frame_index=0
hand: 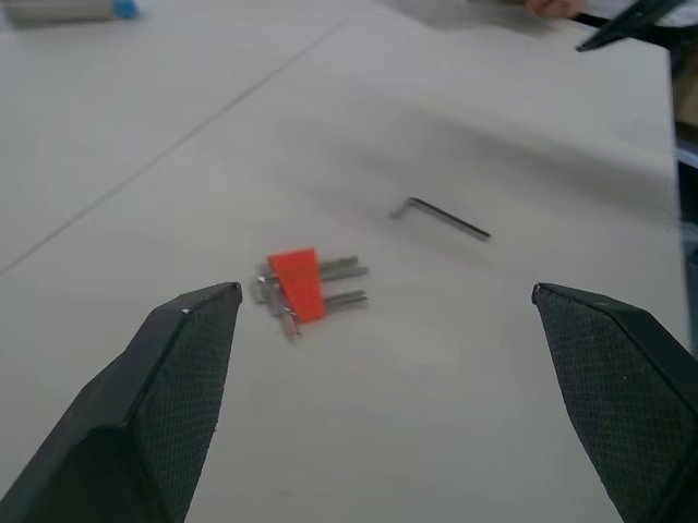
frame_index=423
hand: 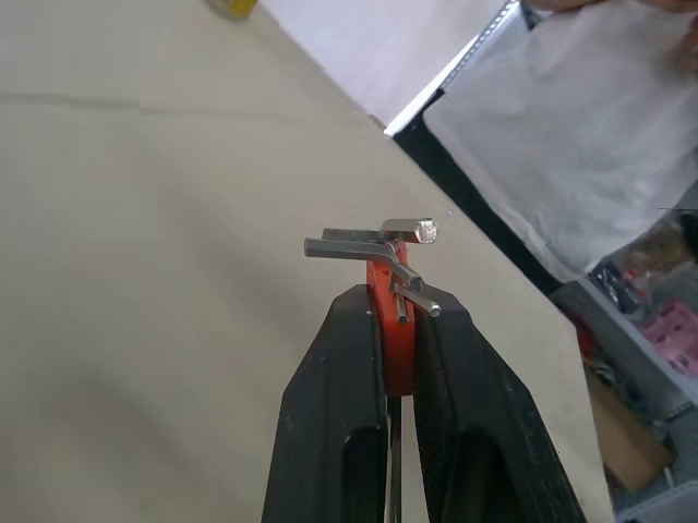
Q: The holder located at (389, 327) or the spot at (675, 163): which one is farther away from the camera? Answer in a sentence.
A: The spot at (675, 163), it's more distant.
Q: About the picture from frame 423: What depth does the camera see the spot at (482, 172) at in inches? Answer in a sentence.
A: It's 27.5 inches away.
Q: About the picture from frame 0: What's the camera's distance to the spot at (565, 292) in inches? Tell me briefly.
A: Roughly 3.6 inches from the viewpoint.
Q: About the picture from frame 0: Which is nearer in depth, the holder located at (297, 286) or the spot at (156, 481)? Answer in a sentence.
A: That's the spot at (156, 481).
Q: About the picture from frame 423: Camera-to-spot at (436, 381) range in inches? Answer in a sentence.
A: It's 2.6 inches away.
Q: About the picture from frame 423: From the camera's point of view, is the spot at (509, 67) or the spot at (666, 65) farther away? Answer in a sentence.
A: The spot at (509, 67) is further.
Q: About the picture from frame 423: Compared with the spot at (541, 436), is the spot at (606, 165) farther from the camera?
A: Yes.
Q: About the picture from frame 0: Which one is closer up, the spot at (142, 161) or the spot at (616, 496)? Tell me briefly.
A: Looks like the spot at (616, 496).
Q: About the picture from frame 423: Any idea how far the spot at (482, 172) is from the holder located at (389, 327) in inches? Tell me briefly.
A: Best guess: 26.5 inches.
